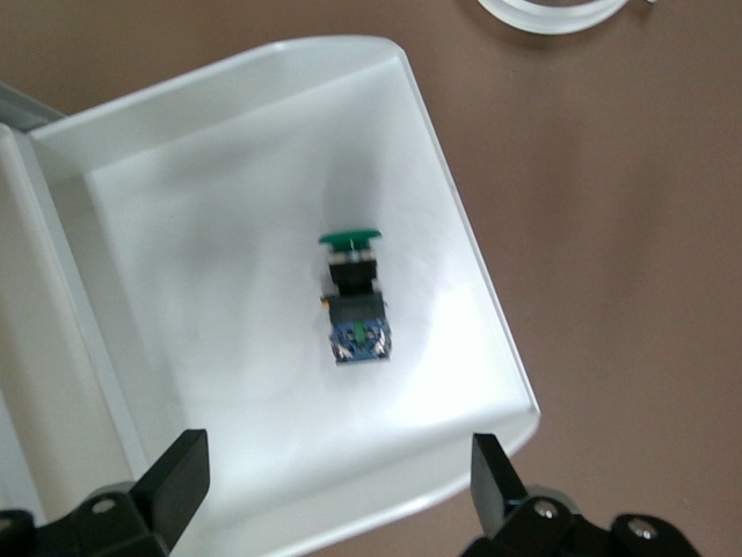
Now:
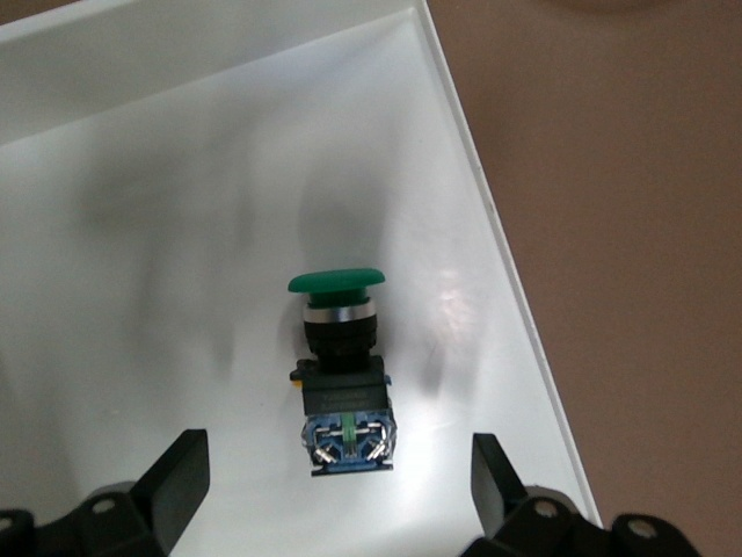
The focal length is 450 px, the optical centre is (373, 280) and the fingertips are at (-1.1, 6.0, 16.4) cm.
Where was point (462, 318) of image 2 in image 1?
[436, 263]
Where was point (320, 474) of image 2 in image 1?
[342, 364]
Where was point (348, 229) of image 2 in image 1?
[357, 203]
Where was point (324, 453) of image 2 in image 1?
[344, 351]
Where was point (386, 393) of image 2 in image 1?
[383, 308]
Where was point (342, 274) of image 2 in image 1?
[354, 232]
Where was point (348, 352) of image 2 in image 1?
[358, 281]
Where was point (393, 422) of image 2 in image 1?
[388, 328]
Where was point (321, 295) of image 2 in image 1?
[340, 246]
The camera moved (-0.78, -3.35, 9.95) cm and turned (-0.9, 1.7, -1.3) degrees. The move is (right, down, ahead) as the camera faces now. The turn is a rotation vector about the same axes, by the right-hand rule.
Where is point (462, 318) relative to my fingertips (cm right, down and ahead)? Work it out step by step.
Match in image 1: (436, 263)
Lens distortion: small
Corrected for the turn = (436, 263) rotated by (0.9, -1.7, 1.3) degrees = (423, 257)
Shift in y = 257 - 318 = -61 px
Pixels from centre = 257 - 280 = -23 px
Depth = (focal length * move down - pixels from centre * move ahead) / shift = (450 * (-3.35) - (-23) * 9.95) / (-61) = (-1507.5 - (-228.85)) / (-61) = -1278.65 / (-61) = 21.0 cm
Right of the camera = (x - centre x) * depth / focal length = (462 - 373) * 21.0 / 450 = 4.2 cm
Down from the camera = (y - centre y) * depth / focal length = (318 - 280) * 21.0 / 450 = 1.8 cm
From the fingertips = (right, down, depth) - fingertips = (4.2, 1.8, 21.0) - (-1.1, 6.0, 16.4) = (5.3, -4.2, 4.6) cm
Is that point where the fingertips would close? no
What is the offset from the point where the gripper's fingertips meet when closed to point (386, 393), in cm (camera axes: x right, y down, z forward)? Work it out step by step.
Match in image 1: (383, 308)
Lens distortion: small
Corrected for the turn = (383, 308) rotated by (0.9, -1.7, 1.3) degrees = (369, 301)
Shift in y = 301 - 393 = -92 px
Pixels from centre = 301 - 280 = 21 px
Depth = (focal length * move down - pixels from centre * move ahead) / shift = (450 * (-3.35) - 21 * 9.95) / (-92) = (-1507.5 - 208.95) / (-92) = -1716.45 / (-92) = 18.7 cm
Right of the camera = (x - centre x) * depth / focal length = (386 - 373) * 18.7 / 450 = 0.5 cm
Down from the camera = (y - centre y) * depth / focal length = (393 - 280) * 18.7 / 450 = 4.7 cm
From the fingertips = (right, down, depth) - fingertips = (0.5, 4.7, 18.7) - (-1.1, 6.0, 16.4) = (1.6, -1.3, 2.3) cm
Is that point where the fingertips would close? no
